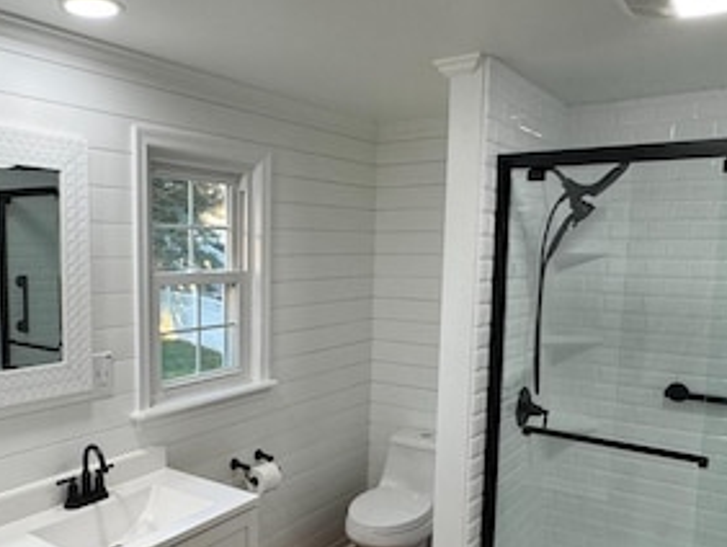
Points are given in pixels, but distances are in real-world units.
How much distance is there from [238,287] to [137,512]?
1.06m

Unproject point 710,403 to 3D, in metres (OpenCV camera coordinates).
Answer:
(1.39, 0.55, 2.84)

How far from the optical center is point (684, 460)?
2628mm

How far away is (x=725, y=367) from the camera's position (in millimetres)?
2842

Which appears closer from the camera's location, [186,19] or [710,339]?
[186,19]

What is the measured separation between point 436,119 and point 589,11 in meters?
1.49

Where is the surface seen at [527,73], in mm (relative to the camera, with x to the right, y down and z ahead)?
(594, -739, 2661)

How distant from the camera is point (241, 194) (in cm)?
289

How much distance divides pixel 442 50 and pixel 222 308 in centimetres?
134

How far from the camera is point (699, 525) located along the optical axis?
2.65 m

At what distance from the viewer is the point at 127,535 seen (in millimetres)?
2107

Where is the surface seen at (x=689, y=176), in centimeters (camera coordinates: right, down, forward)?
(122, -35, 273)

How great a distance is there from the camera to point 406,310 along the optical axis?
11.8ft

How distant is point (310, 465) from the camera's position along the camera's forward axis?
325 cm

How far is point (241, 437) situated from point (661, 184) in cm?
200

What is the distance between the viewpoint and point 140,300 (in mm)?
2293

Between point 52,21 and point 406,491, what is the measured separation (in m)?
2.48

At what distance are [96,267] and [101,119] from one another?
1.61 ft

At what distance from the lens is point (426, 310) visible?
3.54 m

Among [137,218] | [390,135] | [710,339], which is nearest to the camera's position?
[137,218]

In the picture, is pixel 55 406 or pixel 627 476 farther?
pixel 627 476

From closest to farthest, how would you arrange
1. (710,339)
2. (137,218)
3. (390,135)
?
(137,218), (710,339), (390,135)

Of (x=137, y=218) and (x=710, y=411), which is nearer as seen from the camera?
(x=137, y=218)
